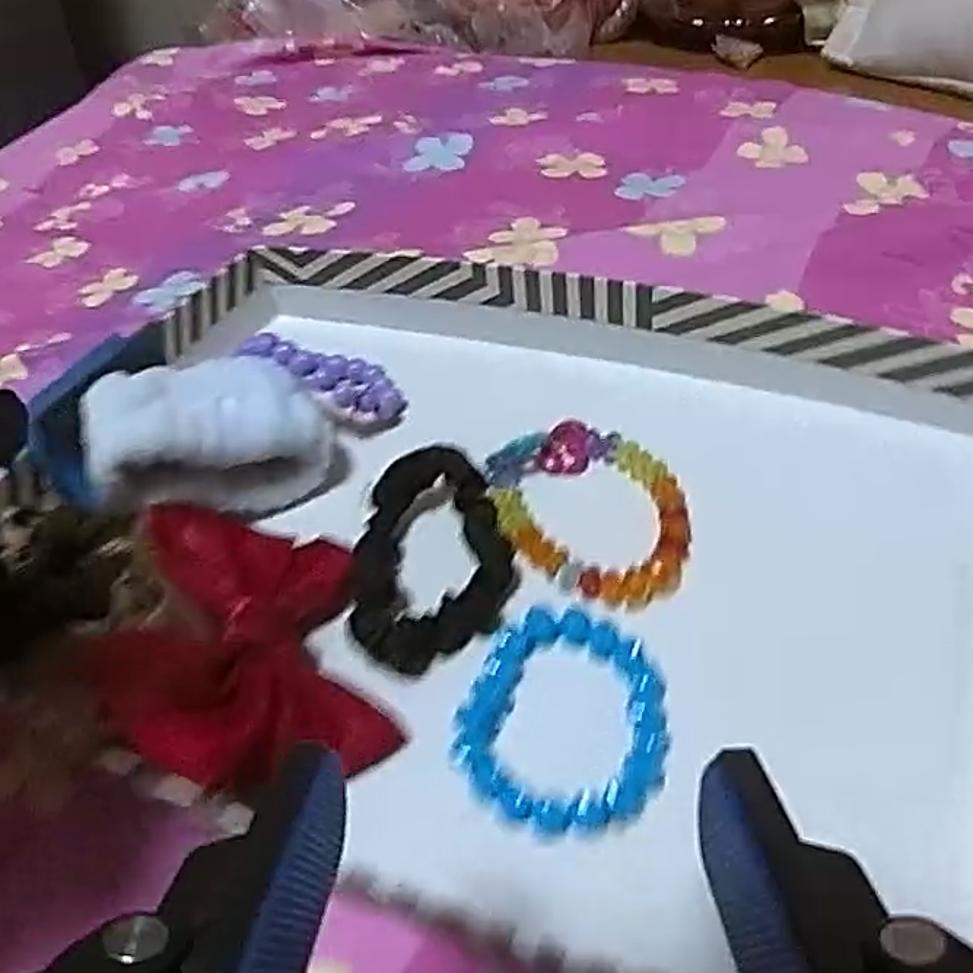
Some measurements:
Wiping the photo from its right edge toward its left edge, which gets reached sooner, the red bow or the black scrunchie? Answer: The black scrunchie.
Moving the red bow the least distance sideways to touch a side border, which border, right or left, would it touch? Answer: Left.
